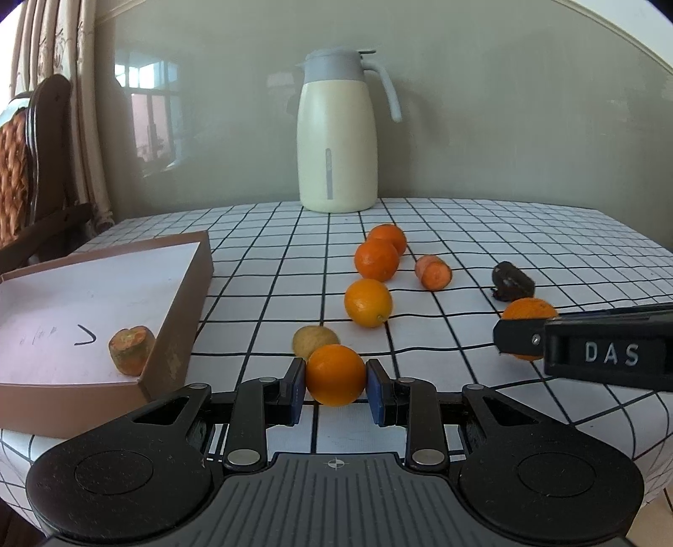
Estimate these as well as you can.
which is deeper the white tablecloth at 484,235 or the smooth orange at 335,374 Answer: the white tablecloth
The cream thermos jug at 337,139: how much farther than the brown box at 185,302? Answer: about 234 millimetres
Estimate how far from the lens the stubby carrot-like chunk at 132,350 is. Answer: about 170 millimetres
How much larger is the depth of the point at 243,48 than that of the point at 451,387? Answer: about 299 millimetres
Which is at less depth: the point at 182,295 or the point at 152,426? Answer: the point at 152,426
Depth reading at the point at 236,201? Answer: about 618 millimetres
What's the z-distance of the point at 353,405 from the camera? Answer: about 163 millimetres
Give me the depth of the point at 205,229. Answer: about 462 millimetres
